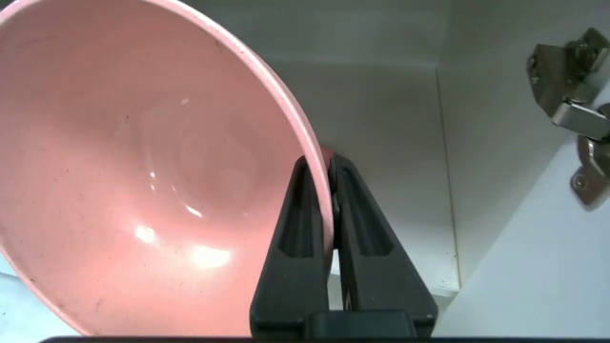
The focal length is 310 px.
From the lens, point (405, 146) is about 47.6 centimeters away.
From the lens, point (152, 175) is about 16.8 centimeters away.
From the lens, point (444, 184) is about 41.7 centimeters away.
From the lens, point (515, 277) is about 21.8 centimeters away.
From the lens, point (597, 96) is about 15.5 centimeters away.
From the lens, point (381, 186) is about 42.6 centimeters away.
